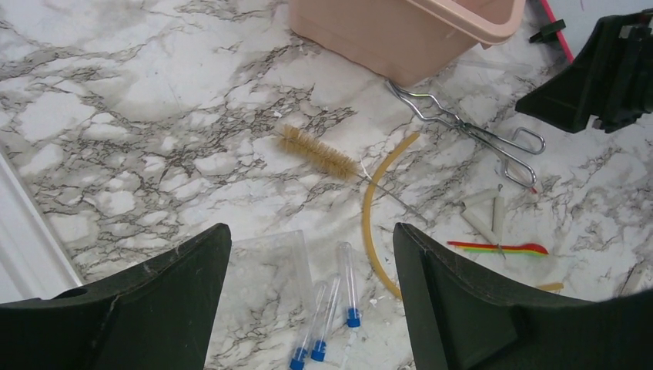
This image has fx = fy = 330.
Q: Going sideways from the left border of the picture to the bristle brush seen at (298, 142), would the path cross the long tan rubber tube seen at (409, 140)'s horizontal position?
A: No
Q: If a robot misplaced the long tan rubber tube seen at (409, 140) onto the bristle brush seen at (298, 142)'s location, which direction in the image fixes it, left or right?
A: Right
